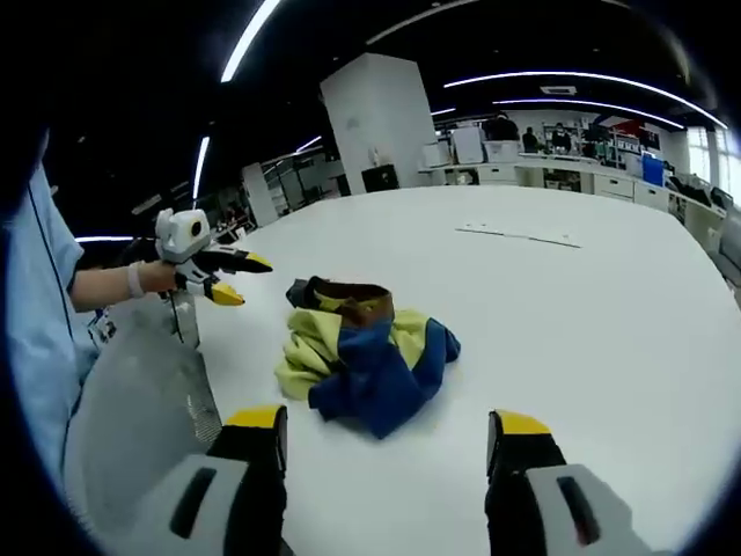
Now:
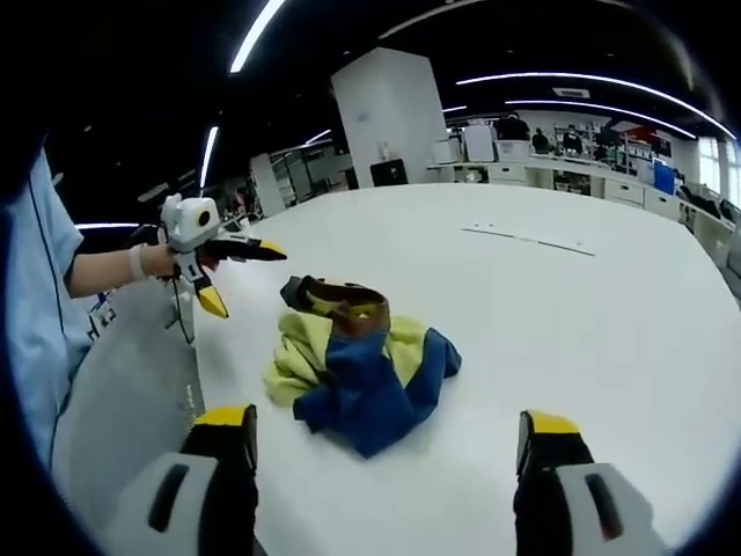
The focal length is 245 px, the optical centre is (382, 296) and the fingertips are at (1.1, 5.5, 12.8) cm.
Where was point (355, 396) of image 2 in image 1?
[365, 379]
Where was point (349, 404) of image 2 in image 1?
[359, 387]
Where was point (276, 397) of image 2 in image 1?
[288, 391]
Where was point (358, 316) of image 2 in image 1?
[364, 309]
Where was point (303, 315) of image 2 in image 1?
[313, 312]
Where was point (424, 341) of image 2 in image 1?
[425, 329]
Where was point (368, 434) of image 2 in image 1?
[381, 416]
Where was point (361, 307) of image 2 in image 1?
[366, 302]
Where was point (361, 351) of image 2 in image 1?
[370, 339]
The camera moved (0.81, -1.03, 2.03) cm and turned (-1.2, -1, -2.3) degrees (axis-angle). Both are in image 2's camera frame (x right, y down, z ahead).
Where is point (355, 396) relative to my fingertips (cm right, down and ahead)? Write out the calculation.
Match in image 1: (365, 379)
Lens distortion: too large to triangulate
Estimated depth ≈ 16.0 cm
Right of the camera ≈ -1.9 cm
Down from the camera ≈ 7.0 cm
Offset = (right, down, depth) - fingertips = (-1.9, 7.0, 16.0) - (1.1, 5.5, 12.8) = (-3.0, 1.5, 3.2) cm
Between the fingers? no
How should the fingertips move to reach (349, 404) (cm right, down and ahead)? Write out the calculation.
Match in image 1: (359, 387)
Lens distortion: too large to triangulate
Estimated depth ≈ 15.8 cm
Right of the camera ≈ -2.3 cm
Down from the camera ≈ 7.6 cm
Offset = (right, down, depth) - fingertips = (-2.3, 7.6, 15.8) - (1.1, 5.5, 12.8) = (-3.4, 2.1, 3.0) cm
Between the fingers? no
